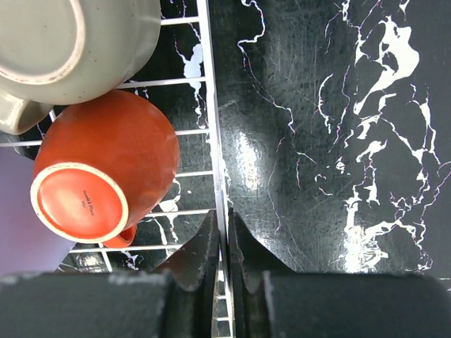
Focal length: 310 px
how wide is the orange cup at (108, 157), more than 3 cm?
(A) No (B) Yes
B
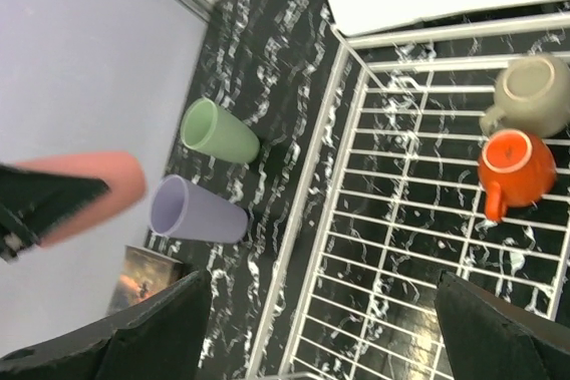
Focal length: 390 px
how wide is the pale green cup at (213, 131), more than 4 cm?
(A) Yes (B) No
A
